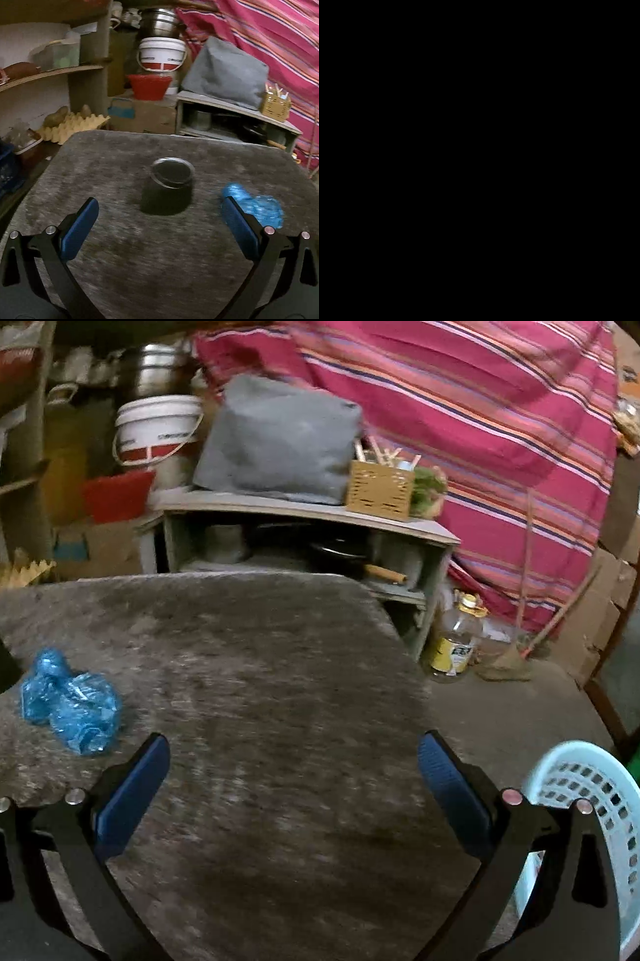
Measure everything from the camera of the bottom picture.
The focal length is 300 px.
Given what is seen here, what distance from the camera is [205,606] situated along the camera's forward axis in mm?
346

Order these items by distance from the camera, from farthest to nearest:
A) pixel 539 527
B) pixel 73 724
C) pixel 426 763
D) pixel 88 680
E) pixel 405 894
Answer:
pixel 539 527
pixel 88 680
pixel 73 724
pixel 405 894
pixel 426 763

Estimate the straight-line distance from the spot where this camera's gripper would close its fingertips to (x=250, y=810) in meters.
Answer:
0.081

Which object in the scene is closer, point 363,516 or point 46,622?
point 46,622

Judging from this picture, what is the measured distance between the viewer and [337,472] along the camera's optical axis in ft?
2.227

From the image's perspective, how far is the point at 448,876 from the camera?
0.130 metres

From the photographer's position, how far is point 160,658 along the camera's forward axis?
26.4 cm

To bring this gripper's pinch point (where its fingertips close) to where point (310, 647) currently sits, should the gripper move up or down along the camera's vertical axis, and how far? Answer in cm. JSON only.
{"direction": "up", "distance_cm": 3.2}

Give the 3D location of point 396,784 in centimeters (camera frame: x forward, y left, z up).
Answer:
(18.8, -5.4, -9.8)

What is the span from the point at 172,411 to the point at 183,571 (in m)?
0.523

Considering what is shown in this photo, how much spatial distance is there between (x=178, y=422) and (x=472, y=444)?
1001 mm

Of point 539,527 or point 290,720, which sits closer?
point 290,720

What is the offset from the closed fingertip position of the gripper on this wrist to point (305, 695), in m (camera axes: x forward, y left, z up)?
(0.122, 0.001, -0.008)

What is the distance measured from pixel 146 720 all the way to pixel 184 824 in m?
0.095

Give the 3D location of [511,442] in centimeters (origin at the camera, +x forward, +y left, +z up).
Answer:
(79.3, -74.9, 74.6)

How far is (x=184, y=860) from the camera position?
125 mm

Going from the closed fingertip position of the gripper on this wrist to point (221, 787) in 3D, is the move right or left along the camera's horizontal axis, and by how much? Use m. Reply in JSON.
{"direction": "left", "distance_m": 0.052}

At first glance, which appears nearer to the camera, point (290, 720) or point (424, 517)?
point (290, 720)

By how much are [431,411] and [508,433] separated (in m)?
0.330

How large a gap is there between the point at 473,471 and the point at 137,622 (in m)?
1.160

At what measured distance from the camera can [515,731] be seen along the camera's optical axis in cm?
90.9

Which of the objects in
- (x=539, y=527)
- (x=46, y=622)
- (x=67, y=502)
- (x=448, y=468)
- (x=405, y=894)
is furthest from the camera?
(x=539, y=527)

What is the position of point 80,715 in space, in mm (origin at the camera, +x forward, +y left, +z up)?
(165, 173, -55)

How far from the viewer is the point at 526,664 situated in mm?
1207

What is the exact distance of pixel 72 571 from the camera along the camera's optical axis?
24.09 inches

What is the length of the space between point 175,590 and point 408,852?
38.5 centimetres

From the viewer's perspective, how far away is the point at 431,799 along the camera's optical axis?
0.178 metres
